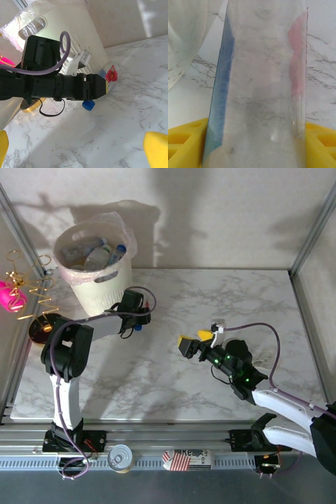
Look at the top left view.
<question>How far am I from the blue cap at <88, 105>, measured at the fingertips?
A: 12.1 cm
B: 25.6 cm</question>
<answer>B: 25.6 cm</answer>
